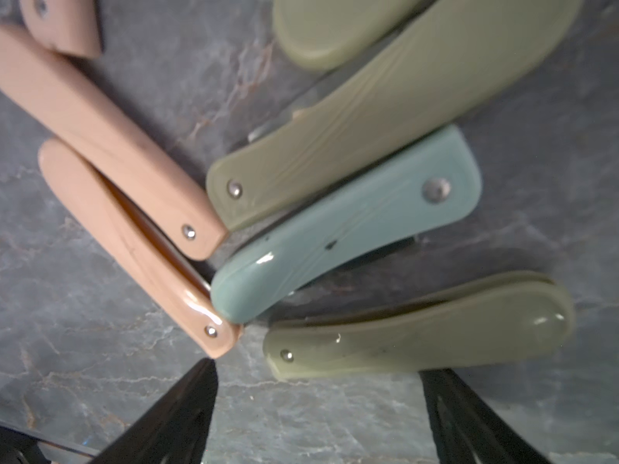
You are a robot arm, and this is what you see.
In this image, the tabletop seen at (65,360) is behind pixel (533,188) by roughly 3.9 in.
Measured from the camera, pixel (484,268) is 3.1 in away.
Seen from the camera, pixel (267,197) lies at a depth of 3.2 in.
